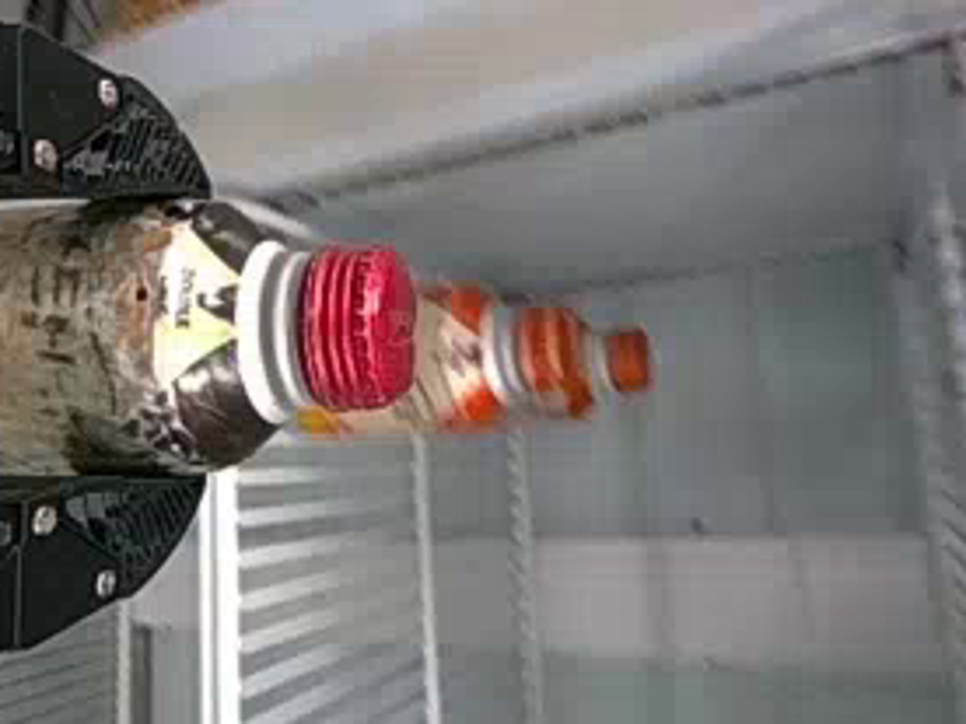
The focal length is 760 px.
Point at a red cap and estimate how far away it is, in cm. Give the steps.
Position in the image: (358, 327)
Edges: (358, 250), (358, 407)
Size in pixels = 407 - 250 = 157 px
Actual size: about 2.9 cm
Distance from the camera = focal length * actual size / size in pixels = 760 * 2.9 / 157 = 14.0 cm
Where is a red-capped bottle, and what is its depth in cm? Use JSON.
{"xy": [106, 337], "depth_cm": 13.4}
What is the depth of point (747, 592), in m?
0.521
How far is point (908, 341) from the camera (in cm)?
49.3
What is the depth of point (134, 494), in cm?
14.0
